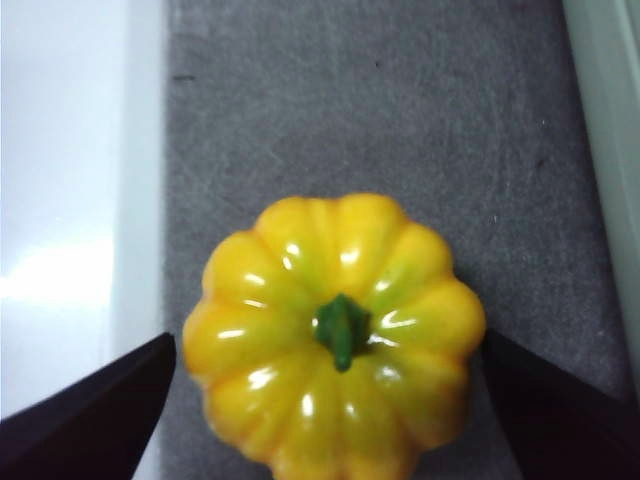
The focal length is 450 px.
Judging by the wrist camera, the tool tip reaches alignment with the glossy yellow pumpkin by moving up.
